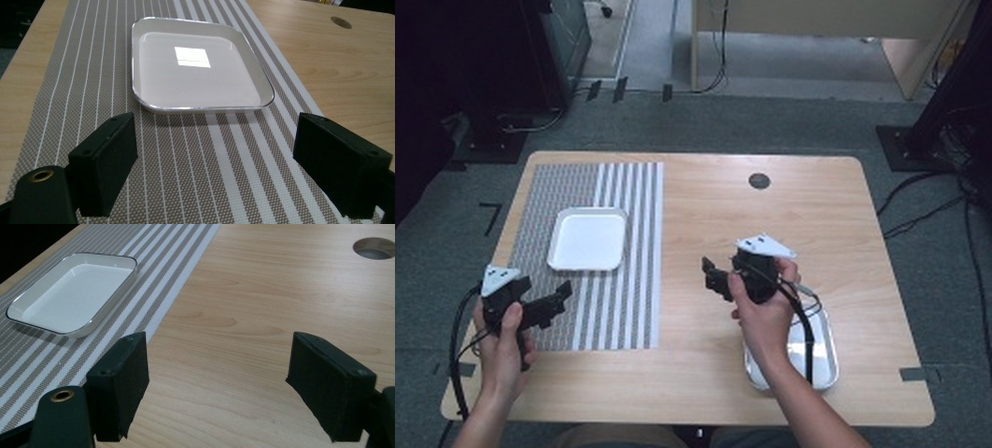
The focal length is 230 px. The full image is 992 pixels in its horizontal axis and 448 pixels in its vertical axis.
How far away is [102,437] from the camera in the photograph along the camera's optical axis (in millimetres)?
74

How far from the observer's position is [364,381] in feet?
0.214

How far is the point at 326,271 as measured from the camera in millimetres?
273

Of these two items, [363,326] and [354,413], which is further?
[363,326]

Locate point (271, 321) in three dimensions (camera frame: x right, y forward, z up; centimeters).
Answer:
(7.9, 24.1, 1.6)

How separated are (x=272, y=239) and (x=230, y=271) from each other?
0.093 meters

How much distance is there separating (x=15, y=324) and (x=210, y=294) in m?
0.274

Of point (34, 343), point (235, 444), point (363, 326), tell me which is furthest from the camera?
point (34, 343)

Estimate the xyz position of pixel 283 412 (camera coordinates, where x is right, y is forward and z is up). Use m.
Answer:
(0.070, 0.184, -0.062)

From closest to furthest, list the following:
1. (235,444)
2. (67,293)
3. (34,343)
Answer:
(235,444) → (34,343) → (67,293)

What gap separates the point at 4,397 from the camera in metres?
0.243

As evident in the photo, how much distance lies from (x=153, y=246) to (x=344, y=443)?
1.188 feet

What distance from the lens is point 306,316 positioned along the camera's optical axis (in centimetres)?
23.7

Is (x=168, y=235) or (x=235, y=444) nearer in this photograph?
(x=235, y=444)

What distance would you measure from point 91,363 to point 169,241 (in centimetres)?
24.0

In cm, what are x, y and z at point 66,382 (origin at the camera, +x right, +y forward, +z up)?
(-13.7, 24.1, -4.9)

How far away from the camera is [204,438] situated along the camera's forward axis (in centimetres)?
18.3

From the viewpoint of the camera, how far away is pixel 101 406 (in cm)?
7.0

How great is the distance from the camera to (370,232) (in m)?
0.304

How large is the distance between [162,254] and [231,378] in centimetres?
24.1

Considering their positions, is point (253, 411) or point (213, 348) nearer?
point (253, 411)

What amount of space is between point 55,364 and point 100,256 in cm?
18.7

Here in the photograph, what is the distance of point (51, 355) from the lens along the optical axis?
0.883 feet
